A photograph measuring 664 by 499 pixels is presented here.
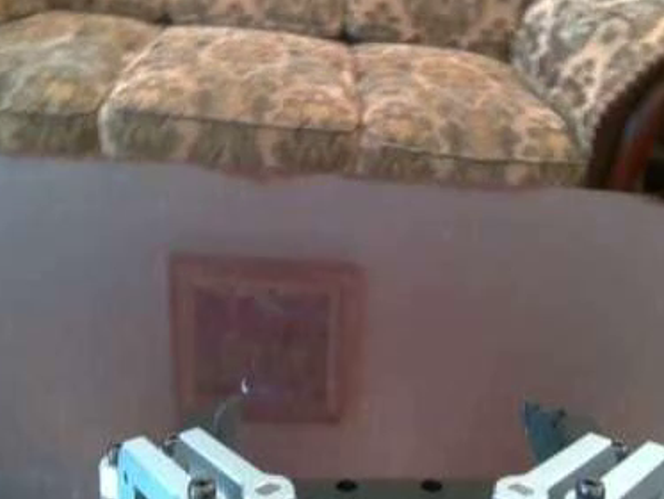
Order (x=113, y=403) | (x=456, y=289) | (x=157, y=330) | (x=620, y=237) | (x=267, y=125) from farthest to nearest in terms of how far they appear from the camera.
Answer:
1. (x=267, y=125)
2. (x=620, y=237)
3. (x=456, y=289)
4. (x=157, y=330)
5. (x=113, y=403)

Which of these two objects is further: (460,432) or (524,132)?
(524,132)

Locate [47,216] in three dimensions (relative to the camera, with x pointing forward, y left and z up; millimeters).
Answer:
(785, 383, 34)

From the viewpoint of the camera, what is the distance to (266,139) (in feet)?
4.08

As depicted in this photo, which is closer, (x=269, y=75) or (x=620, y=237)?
(x=620, y=237)

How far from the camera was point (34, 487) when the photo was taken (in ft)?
1.55

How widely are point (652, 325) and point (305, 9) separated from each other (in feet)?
4.28

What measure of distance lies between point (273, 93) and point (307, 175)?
42.6 centimetres

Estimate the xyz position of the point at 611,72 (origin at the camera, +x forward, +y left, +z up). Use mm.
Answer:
(1287, -633, 302)

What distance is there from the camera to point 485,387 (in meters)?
0.60

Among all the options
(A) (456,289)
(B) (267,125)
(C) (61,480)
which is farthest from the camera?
(B) (267,125)

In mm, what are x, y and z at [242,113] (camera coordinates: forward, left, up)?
(1246, 192, 221)

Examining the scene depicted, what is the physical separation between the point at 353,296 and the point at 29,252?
400mm

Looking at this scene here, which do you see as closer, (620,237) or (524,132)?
(620,237)

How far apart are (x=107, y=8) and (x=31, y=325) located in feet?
4.25

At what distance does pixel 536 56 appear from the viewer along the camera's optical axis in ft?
5.28

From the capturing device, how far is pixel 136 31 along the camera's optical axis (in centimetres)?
163.2

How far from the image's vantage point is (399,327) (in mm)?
664

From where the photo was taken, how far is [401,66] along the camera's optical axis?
5.202 feet

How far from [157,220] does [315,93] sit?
0.62m

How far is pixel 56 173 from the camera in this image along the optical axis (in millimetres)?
852

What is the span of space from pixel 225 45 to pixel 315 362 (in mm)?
1093

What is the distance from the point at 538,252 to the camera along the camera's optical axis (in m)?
0.81
